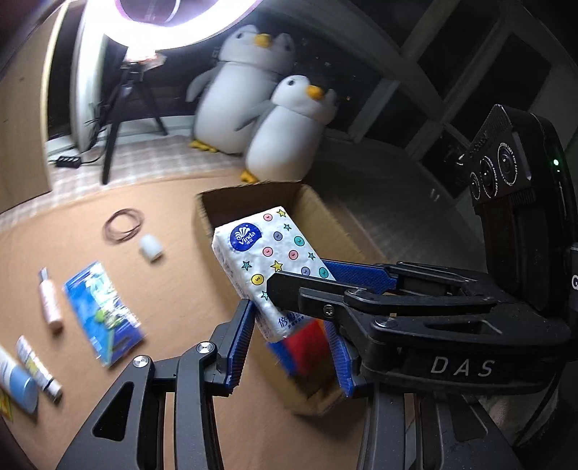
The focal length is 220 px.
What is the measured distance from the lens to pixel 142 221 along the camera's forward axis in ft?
0.812

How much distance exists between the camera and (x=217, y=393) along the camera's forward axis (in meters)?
0.063

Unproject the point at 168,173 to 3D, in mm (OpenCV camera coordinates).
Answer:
(-204, -123, 319)

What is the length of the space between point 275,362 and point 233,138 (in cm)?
37.5

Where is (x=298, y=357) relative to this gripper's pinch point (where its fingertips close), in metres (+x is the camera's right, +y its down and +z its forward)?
(0.007, 0.059, 0.045)

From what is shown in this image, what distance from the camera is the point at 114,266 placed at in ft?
0.651

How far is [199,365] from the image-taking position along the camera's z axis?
0.065 meters

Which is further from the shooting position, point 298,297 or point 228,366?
point 298,297

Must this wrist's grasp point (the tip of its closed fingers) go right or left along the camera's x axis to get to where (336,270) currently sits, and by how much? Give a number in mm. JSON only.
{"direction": "right", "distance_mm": 29}

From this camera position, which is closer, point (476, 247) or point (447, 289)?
point (447, 289)

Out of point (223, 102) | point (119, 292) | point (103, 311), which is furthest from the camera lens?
point (223, 102)

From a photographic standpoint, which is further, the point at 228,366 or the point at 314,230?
the point at 314,230

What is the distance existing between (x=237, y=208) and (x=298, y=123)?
0.514 ft

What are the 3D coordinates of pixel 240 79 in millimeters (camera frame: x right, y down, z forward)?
(-87, -289, 299)

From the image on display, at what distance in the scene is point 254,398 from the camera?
18.6 centimetres

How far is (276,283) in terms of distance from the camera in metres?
0.105

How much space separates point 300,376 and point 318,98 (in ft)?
1.188

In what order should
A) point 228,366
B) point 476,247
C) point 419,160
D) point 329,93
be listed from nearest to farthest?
point 228,366 < point 329,93 < point 476,247 < point 419,160

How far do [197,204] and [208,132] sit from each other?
0.231 meters

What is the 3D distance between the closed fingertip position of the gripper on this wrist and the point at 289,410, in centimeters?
14.8

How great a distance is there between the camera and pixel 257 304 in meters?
0.109

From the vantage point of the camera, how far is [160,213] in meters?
0.266

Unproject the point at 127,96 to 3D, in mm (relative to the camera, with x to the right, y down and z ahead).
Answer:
(-247, -228, 210)

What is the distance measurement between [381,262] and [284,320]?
0.339m

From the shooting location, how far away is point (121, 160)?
11.45 inches

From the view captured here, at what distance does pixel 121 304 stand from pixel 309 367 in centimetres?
19.8

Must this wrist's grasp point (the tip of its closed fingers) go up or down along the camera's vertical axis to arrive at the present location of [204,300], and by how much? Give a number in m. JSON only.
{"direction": "down", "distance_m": 0.024}
